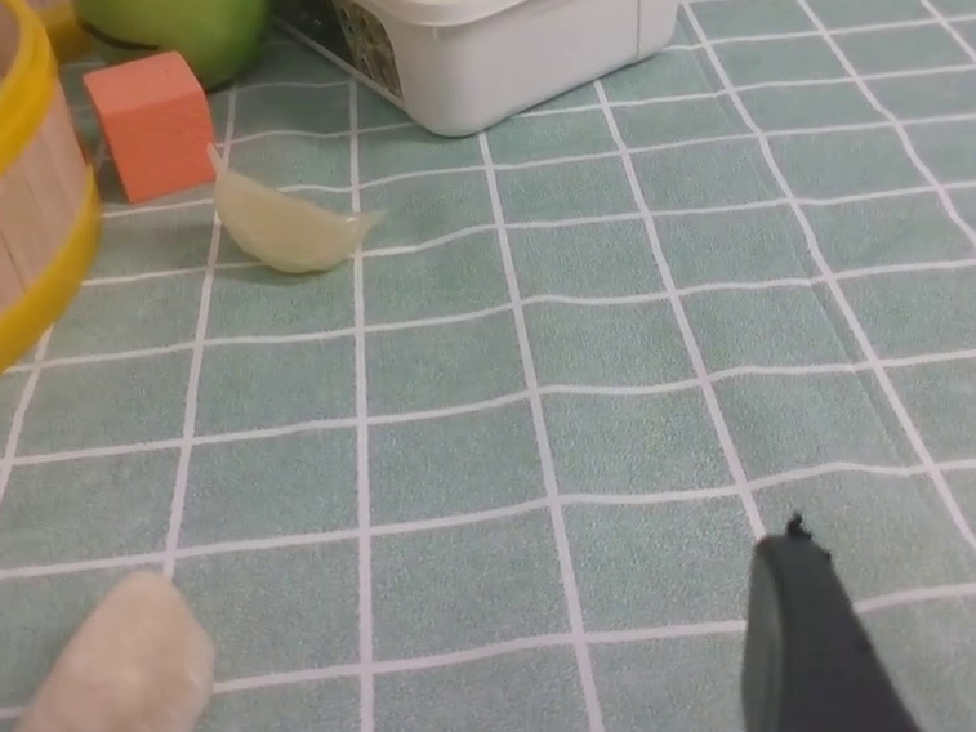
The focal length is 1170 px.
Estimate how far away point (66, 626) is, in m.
0.273
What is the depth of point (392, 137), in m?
0.430
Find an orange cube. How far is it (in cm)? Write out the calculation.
Location: (147, 96)
Edge pixels: (135, 60), (179, 191)
Size in the image = √((179 − 135)² + (191 − 60)²) = 138 px
True size ≈ 4.6 cm
Distance from the camera = focal length × true size / size in the image = 1170 × 4.6 / 138 = 39.0 cm
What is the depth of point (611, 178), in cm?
40.1
